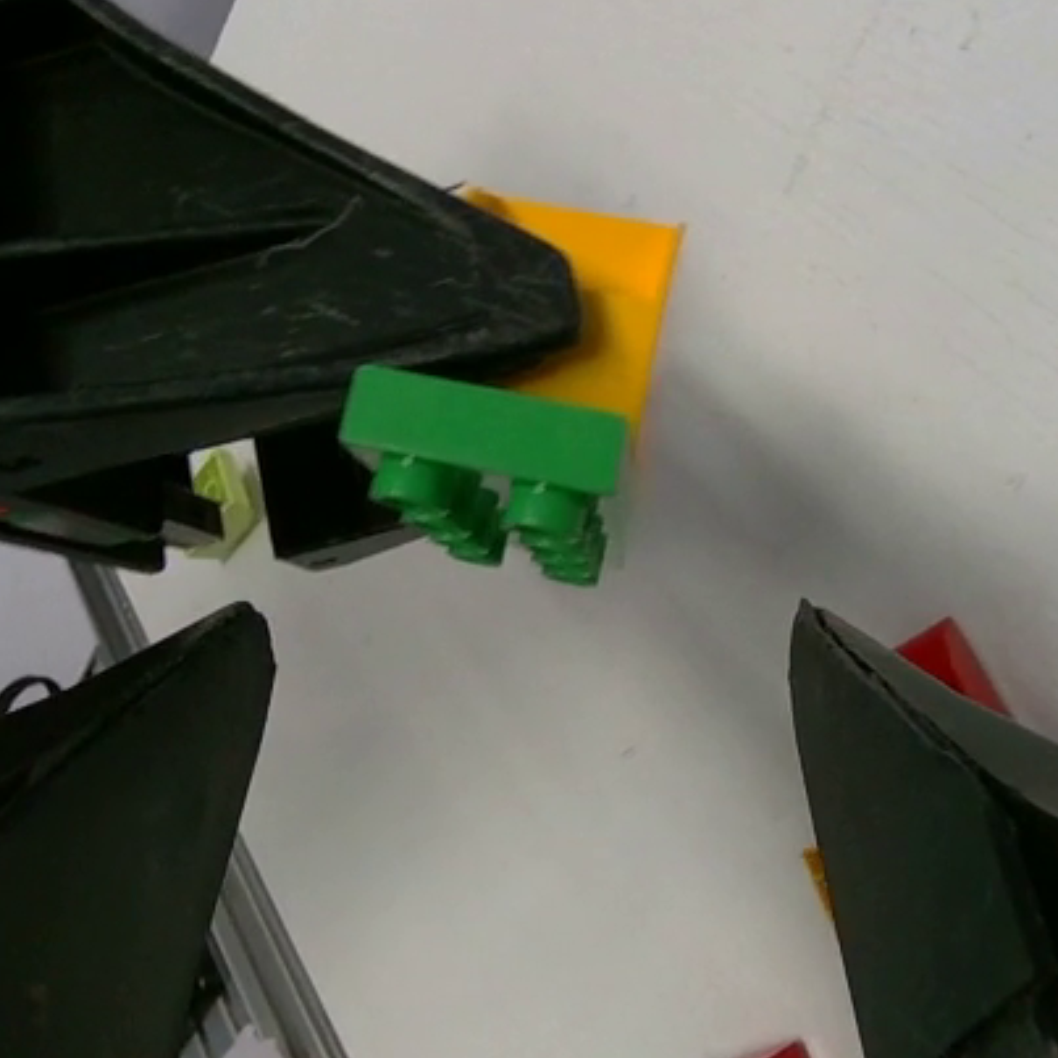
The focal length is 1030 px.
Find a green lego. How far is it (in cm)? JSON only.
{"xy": [429, 434], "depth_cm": 11.4}
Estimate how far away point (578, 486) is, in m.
0.11
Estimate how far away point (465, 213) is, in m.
0.13
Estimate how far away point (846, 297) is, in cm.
30.8
